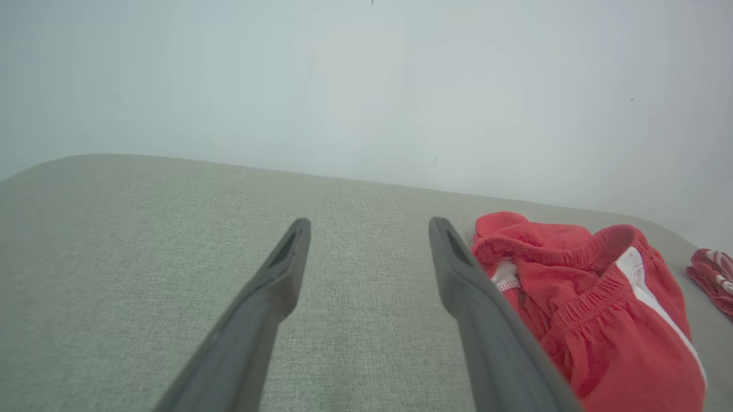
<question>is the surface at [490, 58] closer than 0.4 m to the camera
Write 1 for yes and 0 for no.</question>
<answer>0</answer>
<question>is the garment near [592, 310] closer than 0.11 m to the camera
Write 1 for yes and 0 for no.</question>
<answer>0</answer>
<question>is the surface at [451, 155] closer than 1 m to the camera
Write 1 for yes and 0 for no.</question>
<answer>1</answer>
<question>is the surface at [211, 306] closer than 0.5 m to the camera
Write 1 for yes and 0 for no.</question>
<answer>1</answer>
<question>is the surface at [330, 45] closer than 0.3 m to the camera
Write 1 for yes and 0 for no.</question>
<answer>0</answer>
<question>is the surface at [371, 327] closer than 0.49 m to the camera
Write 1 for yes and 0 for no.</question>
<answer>1</answer>
